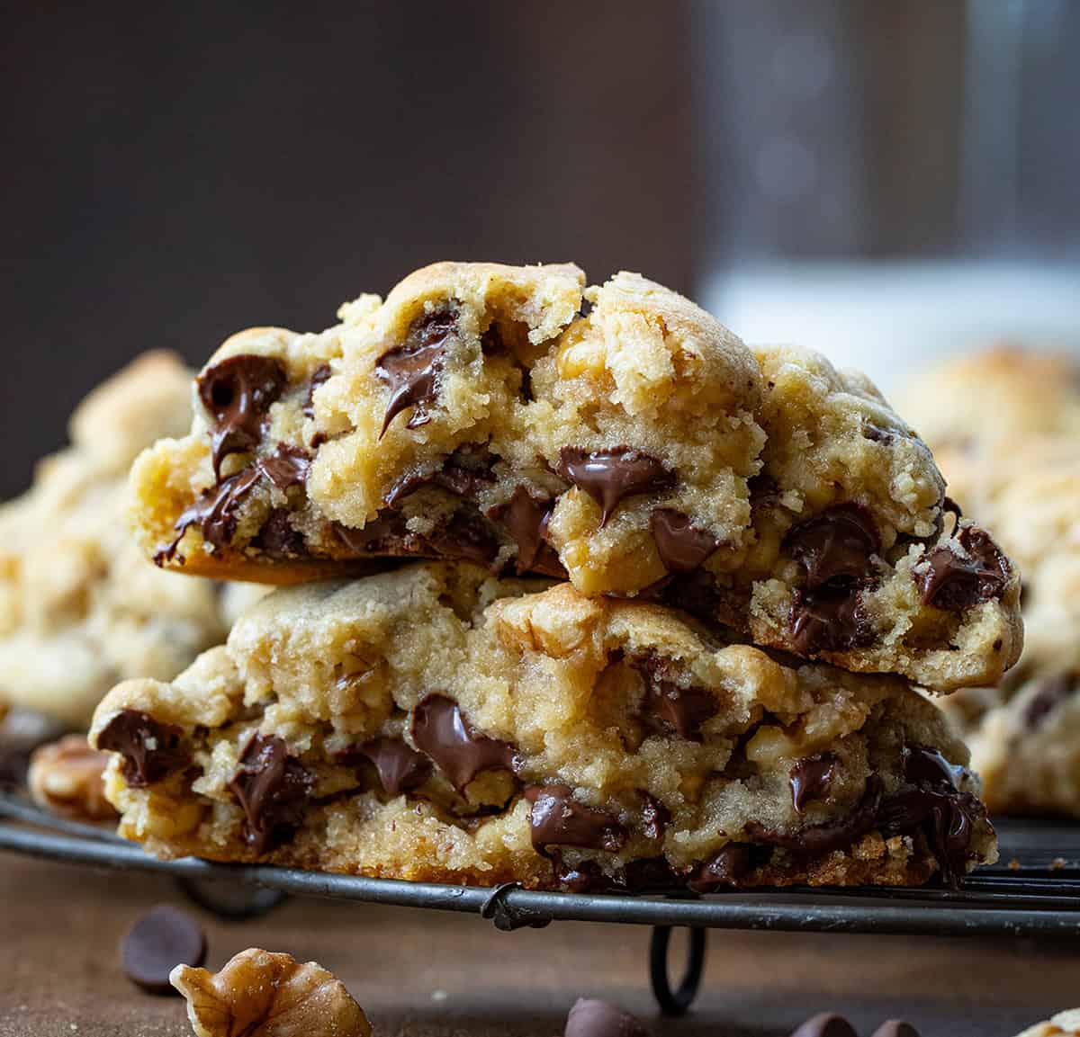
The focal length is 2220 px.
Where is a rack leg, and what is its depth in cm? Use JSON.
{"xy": [689, 976], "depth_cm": 26.0}
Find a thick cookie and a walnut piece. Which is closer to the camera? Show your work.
Thick cookie: at (530, 745), depth ≈ 23.4 cm
Walnut piece: at (70, 779), depth ≈ 28.9 cm
Compare the depths: 23.4 < 28.9
Answer: thick cookie
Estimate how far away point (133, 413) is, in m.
0.350
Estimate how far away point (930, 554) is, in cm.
22.6
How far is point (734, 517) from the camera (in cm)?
22.4
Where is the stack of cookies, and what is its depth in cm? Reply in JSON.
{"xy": [557, 606], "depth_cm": 23.0}
